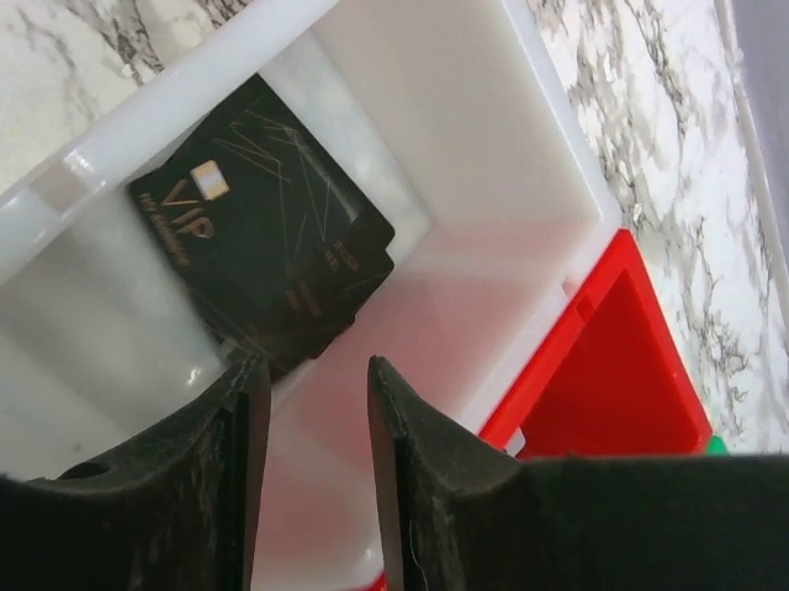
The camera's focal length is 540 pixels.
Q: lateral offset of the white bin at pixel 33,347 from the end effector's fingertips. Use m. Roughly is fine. 0.08 metres to the left.
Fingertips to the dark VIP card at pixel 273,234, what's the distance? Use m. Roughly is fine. 0.06 metres.
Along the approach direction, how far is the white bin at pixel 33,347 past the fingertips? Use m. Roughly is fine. 0.01 metres.
